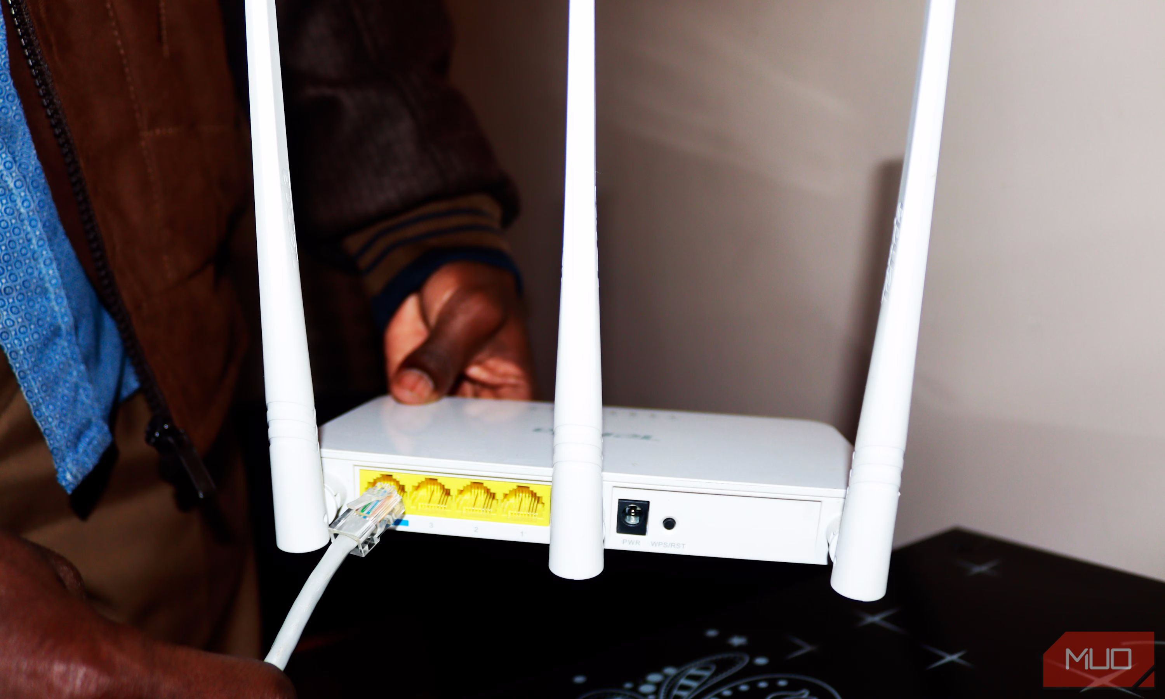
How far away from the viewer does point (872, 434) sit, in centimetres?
16.2
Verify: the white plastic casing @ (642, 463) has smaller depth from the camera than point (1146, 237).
Yes
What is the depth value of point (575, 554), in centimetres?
16.6
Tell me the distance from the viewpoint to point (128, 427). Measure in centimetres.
26.0
